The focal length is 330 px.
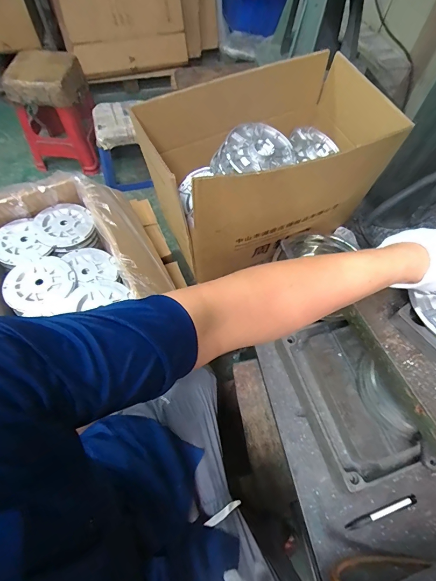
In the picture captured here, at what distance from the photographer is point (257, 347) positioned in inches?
27.92

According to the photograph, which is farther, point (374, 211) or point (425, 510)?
point (374, 211)

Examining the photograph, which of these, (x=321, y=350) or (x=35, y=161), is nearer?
(x=321, y=350)

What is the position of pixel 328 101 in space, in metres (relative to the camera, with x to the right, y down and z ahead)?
(0.257, -0.439, 0.760)

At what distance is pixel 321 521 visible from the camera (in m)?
0.57

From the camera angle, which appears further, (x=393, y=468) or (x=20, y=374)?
(x=393, y=468)

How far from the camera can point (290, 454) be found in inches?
24.32

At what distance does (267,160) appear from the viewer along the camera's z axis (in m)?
0.61

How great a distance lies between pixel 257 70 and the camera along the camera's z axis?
684 millimetres

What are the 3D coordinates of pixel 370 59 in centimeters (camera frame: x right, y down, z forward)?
(56.7, -86.2, 121.7)

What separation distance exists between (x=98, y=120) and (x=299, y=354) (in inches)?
58.63

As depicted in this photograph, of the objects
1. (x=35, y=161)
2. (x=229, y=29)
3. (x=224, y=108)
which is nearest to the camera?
(x=224, y=108)

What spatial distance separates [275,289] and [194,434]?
0.41 m

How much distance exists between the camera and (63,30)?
1.58m

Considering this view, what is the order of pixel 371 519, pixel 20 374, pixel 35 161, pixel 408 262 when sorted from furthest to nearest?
1. pixel 35 161
2. pixel 371 519
3. pixel 408 262
4. pixel 20 374

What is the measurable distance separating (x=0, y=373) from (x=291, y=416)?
56.4 cm

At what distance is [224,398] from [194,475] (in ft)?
2.22

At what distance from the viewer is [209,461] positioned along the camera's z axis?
0.61 m

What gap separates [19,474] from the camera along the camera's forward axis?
188 mm

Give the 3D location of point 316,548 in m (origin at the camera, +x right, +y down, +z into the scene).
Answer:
(0.167, 0.436, 0.551)

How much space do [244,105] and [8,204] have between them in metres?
0.58

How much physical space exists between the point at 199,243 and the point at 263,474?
28.63 inches

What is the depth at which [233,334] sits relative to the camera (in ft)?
1.12
